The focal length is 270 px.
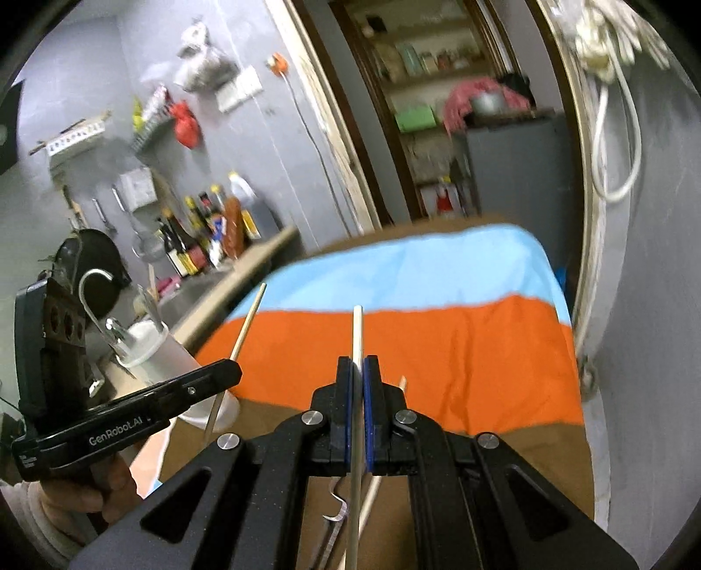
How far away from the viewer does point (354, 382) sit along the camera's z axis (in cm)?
10.5

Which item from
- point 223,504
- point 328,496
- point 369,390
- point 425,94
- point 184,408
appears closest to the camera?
point 223,504

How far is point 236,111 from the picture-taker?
2.101 ft

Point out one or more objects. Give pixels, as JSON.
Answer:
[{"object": "paler chopstick", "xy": [357, 338]}]

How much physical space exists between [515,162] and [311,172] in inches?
29.76

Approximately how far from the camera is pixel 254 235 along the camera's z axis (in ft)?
2.634

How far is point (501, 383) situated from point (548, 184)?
1021mm

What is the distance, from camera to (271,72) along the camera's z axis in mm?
540

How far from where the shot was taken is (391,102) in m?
1.550

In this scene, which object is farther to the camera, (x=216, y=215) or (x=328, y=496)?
(x=216, y=215)

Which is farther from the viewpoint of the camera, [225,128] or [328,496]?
[225,128]

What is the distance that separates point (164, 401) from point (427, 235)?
41.1cm

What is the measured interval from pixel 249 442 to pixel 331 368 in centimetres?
22.6

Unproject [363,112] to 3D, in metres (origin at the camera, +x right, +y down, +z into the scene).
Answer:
(0.081, -1.271, 1.559)

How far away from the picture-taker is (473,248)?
1.159 feet

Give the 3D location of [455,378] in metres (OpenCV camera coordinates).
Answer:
(0.095, 0.076, 0.227)

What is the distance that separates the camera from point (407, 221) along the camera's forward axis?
6.528 feet

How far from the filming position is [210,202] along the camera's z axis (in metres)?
0.859
